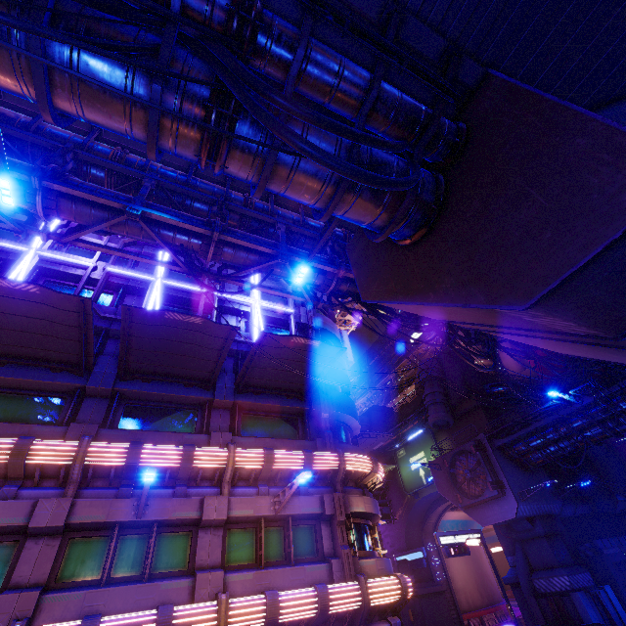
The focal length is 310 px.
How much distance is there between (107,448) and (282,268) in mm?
9007

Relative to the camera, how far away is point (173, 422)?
1376 cm

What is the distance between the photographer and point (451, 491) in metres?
28.8

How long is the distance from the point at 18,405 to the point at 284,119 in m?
14.1

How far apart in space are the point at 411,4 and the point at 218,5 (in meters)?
3.81

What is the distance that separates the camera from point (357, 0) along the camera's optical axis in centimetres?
573

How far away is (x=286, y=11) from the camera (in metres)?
5.77

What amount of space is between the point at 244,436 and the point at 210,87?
43.8 ft

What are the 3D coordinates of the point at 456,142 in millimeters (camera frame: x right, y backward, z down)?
(3178, -6941, -3785)

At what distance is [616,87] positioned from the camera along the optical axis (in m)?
7.67

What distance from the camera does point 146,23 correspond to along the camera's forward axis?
184 inches

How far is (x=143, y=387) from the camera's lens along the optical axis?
13461 millimetres

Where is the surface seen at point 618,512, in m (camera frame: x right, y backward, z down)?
(29.80, -30.52, 19.41)

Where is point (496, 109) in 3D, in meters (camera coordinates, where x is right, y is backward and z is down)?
(3.71, -6.34, -4.13)

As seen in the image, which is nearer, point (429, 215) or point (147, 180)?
point (429, 215)

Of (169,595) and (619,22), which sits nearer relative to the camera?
(619,22)

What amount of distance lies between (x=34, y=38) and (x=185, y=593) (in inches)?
542

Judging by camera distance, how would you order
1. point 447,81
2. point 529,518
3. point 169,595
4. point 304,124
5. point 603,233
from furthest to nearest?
point 529,518 > point 169,595 > point 447,81 > point 304,124 > point 603,233

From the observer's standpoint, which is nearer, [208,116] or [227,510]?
[208,116]

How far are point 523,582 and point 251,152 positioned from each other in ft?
119

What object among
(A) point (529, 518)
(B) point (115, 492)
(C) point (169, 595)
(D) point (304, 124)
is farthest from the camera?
(A) point (529, 518)

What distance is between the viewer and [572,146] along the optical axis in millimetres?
4820

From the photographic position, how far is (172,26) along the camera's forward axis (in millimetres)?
4824
